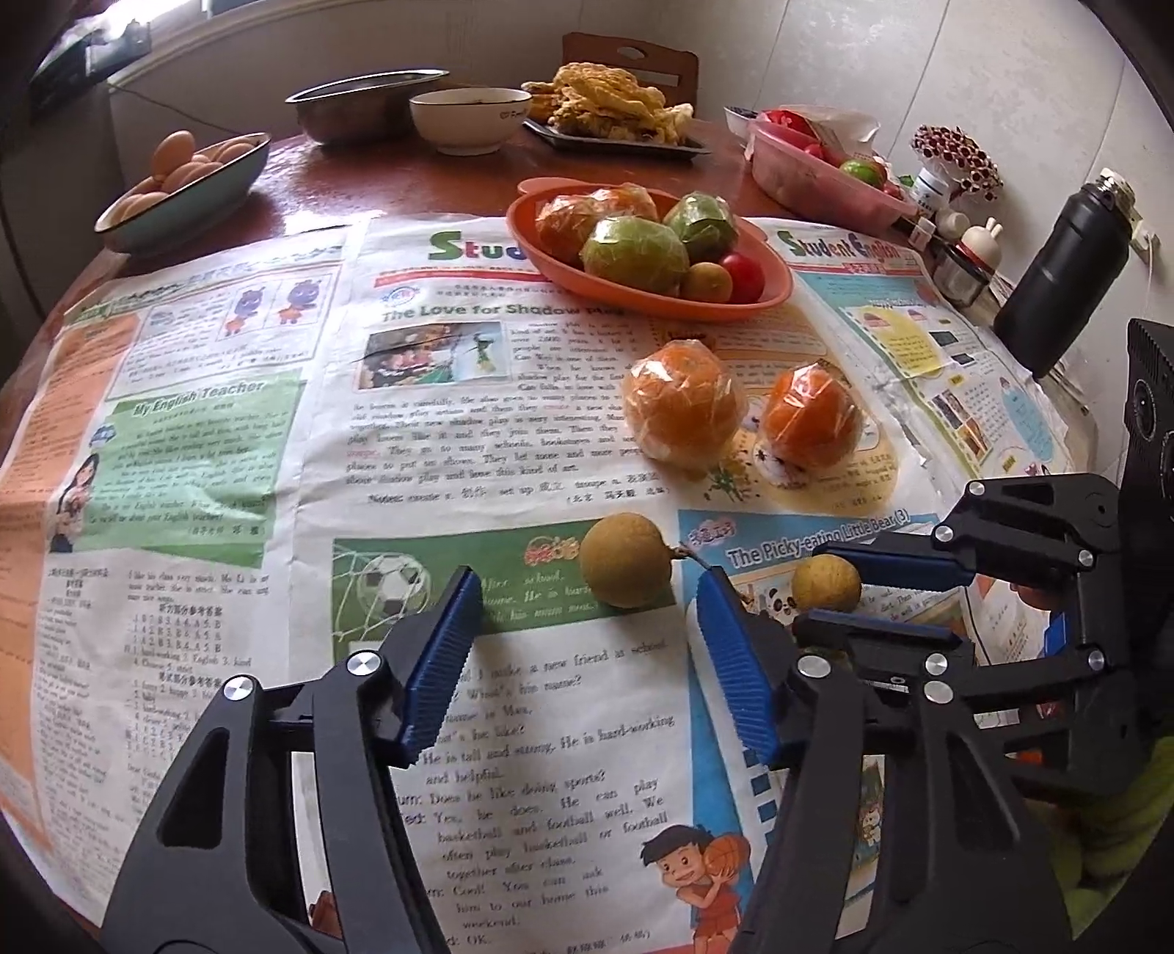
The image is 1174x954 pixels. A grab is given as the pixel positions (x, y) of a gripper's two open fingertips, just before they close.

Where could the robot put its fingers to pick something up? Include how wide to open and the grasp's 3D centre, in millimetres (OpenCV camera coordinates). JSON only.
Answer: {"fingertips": [[549, 528], [690, 612]], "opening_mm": 49, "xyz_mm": [10, 30, 130]}

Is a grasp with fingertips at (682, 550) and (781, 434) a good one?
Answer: No

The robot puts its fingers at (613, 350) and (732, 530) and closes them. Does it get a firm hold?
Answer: Yes

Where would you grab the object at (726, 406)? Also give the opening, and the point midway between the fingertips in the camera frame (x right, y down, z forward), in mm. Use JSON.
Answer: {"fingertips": [[588, 388], [751, 467]], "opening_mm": 66, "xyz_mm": [30, -16, 160]}

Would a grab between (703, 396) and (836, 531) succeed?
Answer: No

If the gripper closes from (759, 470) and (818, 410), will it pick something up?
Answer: Yes

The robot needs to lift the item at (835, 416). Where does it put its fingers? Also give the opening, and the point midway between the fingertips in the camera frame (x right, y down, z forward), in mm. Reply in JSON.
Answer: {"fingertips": [[732, 384], [863, 491]], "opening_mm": 71, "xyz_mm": [87, -14, 170]}

